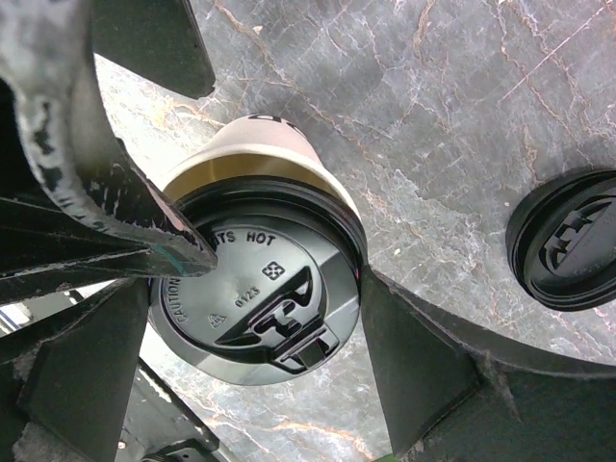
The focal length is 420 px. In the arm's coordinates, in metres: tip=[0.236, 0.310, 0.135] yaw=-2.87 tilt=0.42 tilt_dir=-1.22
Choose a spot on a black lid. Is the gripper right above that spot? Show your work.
Black lid: pixel (587, 230)
Where the gripper would land: (253, 279)
Gap right in the image ≈ 0.198 m
Gap up in the image ≈ -0.030 m, after correcting for the viewing angle (in raw pixels, the point is above the landing spot)
Image right, in the arm's axes = (cos(yaw), sin(yaw)) = (cos(-2.87), sin(-2.87)) = (-0.963, -0.268)
Image up, in the arm's axes = (-sin(yaw), cos(yaw)) = (0.268, -0.963)
Move = gap right × image right + gap up × image up = 0.198 × (-0.963, -0.268) + (-0.030) × (0.268, -0.963) = (-0.199, -0.024) m
New position = tip + move = (0.236, 0.310) + (-0.199, -0.024) = (0.037, 0.286) m
Length of the move = √((-0.199)² + (-0.024)²) = 0.200 m
Lined up (within 0.02 m)? 0.200 ≥ 0.02, so no
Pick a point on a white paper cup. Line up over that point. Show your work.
White paper cup: pixel (258, 146)
Where the gripper would land: (253, 279)
Gap right in the image ≈ 0.001 m
Gap up in the image ≈ 0.042 m
Image right, in the arm's axes = (cos(yaw), sin(yaw)) = (cos(-2.87), sin(-2.87)) = (-0.963, -0.268)
Image up, in the arm's axes = (-sin(yaw), cos(yaw)) = (0.268, -0.963)
Move = gap right × image right + gap up × image up = 0.001 × (-0.963, -0.268) + 0.042 × (0.268, -0.963) = (0.010, -0.041) m
New position = tip + move = (0.236, 0.310) + (0.010, -0.041) = (0.246, 0.269) m
Length of the move = √(0.010² + (-0.041)²) = 0.042 m
Lined up to begin with (within 0.02 m)? 0.042 ≥ 0.02, so no
